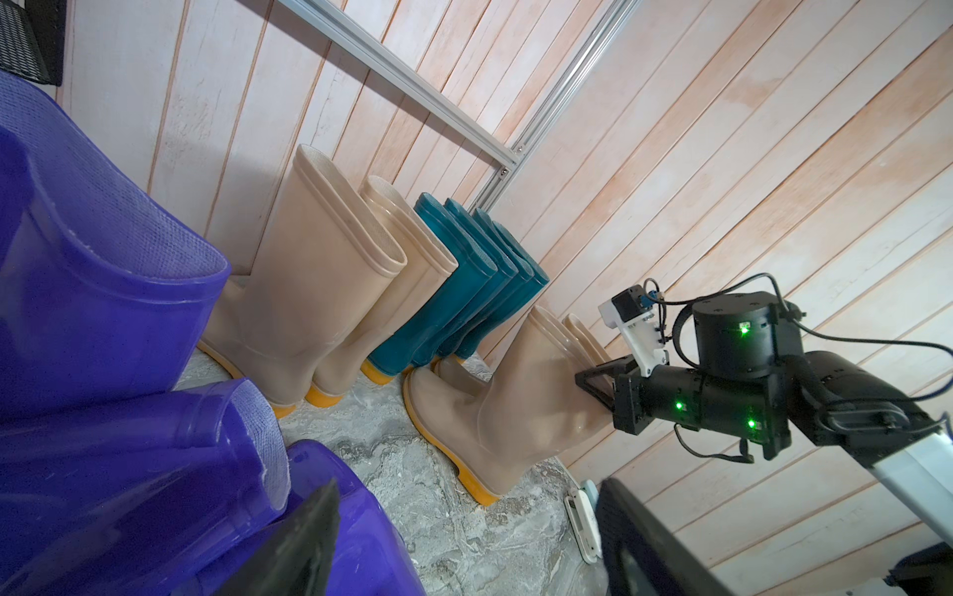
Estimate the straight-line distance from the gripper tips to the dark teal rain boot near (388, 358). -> Approx. 44.0 cm
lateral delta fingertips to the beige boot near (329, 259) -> Left by 12.9 cm
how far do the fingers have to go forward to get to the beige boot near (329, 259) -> Approx. 23.2 cm
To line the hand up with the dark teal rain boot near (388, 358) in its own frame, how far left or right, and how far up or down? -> Left by 12.3 cm, then down by 21.5 cm
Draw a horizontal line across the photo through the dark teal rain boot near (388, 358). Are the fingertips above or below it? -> Below
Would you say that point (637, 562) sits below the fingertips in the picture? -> Yes
